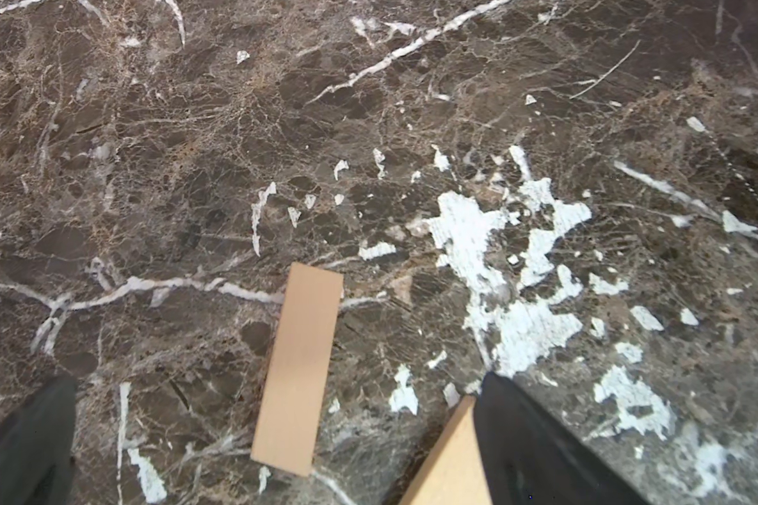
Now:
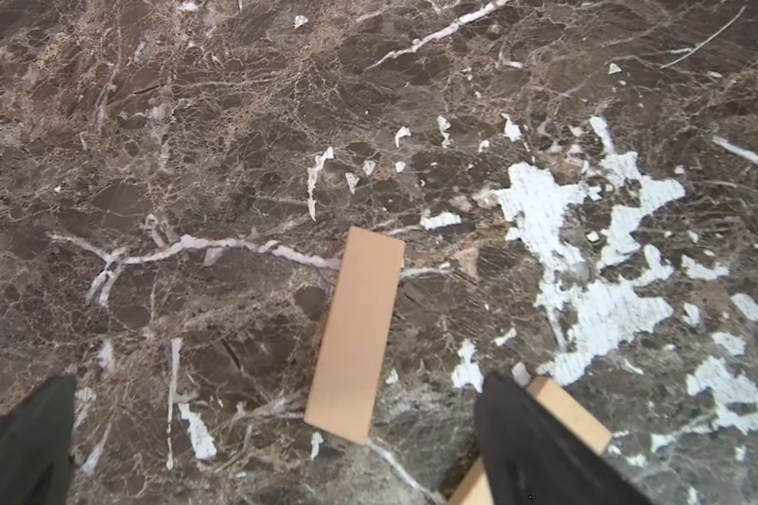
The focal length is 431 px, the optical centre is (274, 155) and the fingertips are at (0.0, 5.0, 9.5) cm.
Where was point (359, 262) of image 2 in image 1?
[301, 295]
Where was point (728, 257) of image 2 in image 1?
[628, 273]
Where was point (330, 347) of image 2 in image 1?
[275, 381]
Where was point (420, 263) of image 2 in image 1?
[359, 293]
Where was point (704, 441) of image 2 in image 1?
[609, 444]
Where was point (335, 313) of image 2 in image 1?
[279, 347]
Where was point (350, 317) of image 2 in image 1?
[293, 349]
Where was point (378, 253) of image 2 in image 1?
[318, 286]
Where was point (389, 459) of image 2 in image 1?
[333, 486]
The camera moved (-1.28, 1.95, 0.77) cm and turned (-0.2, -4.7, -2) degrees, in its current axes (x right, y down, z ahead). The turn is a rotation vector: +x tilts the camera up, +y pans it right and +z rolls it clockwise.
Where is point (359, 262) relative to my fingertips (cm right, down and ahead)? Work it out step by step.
Same point in image 1: (301, 295)
Lens distortion: small
With the camera's turn undone = (301, 295) rotated by (0.2, 4.7, 2) degrees = (332, 296)
Parallax in y = 296 − 262 = 34 px
Pixels from centre = 296 − 155 = 141 px
Depth = (focal length × move down − pixels from centre × move ahead) ÷ parallax = (431 × 1.95 − 141 × 0.77) ÷ 34 = (840.45 − 108.57) ÷ 34 = 731.88 ÷ 34 = 21.5 cm
Right of the camera ≈ 4.2 cm
Down from the camera ≈ 5.0 cm
Offset = (right, down, depth) − fingertips = (4.2, 5.0, 21.5) − (0.0, 5.0, 9.5) = (4.2, 0.0, 12.0) cm
Between the fingers? no
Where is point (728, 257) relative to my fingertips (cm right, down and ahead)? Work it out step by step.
Same point in image 1: (628, 273)
Lens distortion: small
With the camera's turn undone = (628, 273) rotated by (0.2, 4.7, 2) degrees = (686, 294)
Parallax in x = 686 − 728 = -42 px
Pixels from centre = 686 − 274 = 412 px
Depth = (focal length × move right − pixels from centre × move ahead) ÷ parallax = (431 × (-1.28) − 412 × 0.77) ÷ (-42) = (-551.68 − 317.24) ÷ (-42) = -868.92 ÷ (-42) = 20.7 cm
Right of the camera ≈ 21.9 cm
Down from the camera ≈ 4.6 cm
Offset = (right, down, depth) − fingertips = (21.9, 4.6, 20.7) − (0.0, 5.0, 9.5) = (21.9, -0.4, 11.2) cm
Between the fingers? no
